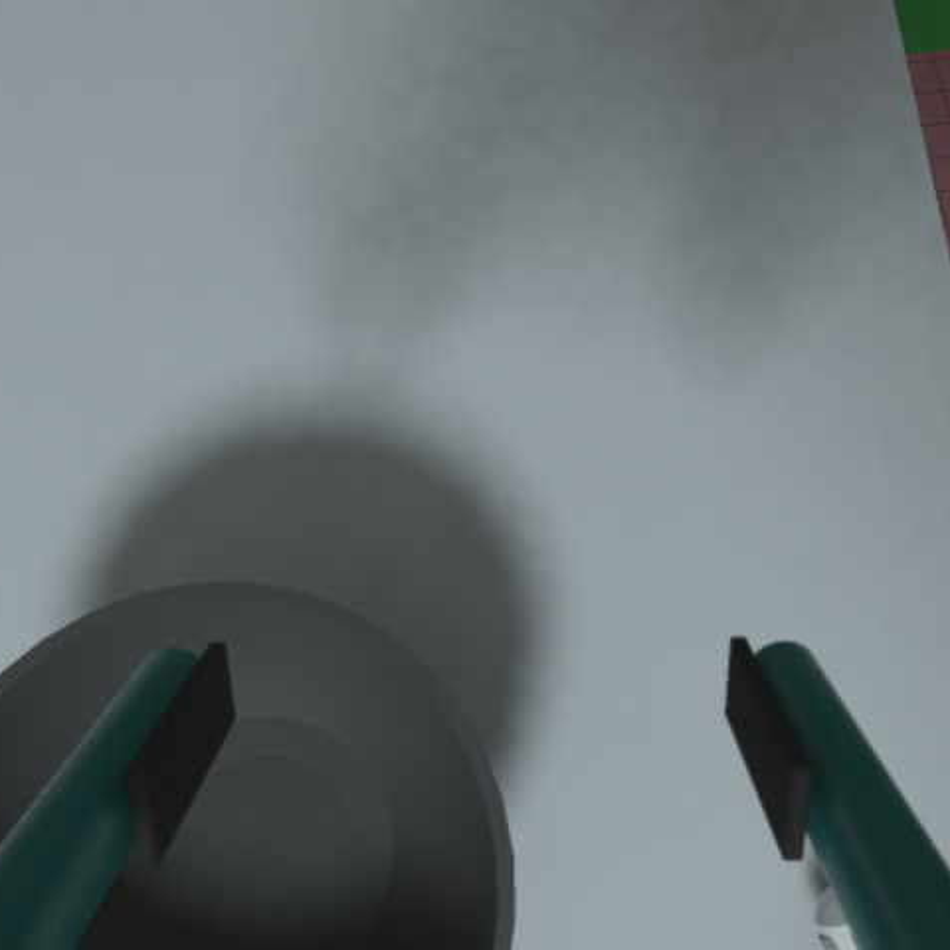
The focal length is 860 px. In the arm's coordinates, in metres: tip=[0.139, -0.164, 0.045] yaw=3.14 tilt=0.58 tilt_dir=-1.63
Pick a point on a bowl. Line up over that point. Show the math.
Bowl: at (282, 808)
Where the gripper would land: (482, 684)
Error right in the image ≈ -0.043 m
Error up in the image ≈ -0.026 m
Image right, in the arm's axes = (cos(yaw), sin(yaw)) = (cos(3.14), sin(3.14)) = (-1.000, 0.002)
Image up, in the arm's axes = (-sin(yaw), cos(yaw)) = (-0.002, -1.000)
Move = error right × image right + error up × image up = -0.043 × (-1.000, 0.002) + (-0.026) × (-0.002, -1.000) = (0.043, 0.026) m
Target = tip + move = (0.139, -0.164) + (0.043, 0.026) = (0.182, -0.138) m
Length of the move = √(0.043² + 0.026²) = 0.050 m
Lined up already (within 0.02 m)? 0.050 ≥ 0.02, so no
